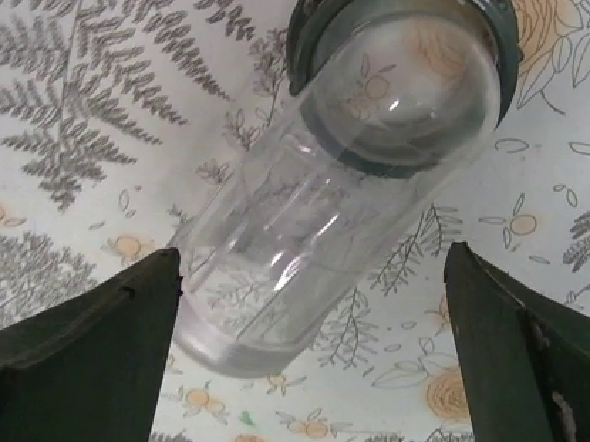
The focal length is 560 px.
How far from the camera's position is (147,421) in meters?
0.127

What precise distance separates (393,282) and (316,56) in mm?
100

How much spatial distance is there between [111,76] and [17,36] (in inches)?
1.21

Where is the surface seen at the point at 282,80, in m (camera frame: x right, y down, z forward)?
(-0.004, -0.044, 0.175)

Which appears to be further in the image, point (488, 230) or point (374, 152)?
point (488, 230)

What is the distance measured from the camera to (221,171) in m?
0.198

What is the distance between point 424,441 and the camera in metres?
0.280

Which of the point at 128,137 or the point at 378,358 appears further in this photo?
the point at 378,358

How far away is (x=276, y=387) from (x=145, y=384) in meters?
0.149

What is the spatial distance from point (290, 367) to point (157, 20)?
16.0 cm

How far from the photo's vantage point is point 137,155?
197 millimetres

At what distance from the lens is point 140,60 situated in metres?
0.176

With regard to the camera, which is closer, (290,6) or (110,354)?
(110,354)

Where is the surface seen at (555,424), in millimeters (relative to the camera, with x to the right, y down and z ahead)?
(39, 30, 83)

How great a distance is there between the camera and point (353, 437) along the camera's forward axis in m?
0.284

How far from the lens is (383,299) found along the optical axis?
22.6 cm

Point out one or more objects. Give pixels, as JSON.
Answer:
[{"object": "clear tube", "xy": [333, 172]}]

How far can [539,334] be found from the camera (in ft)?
0.295
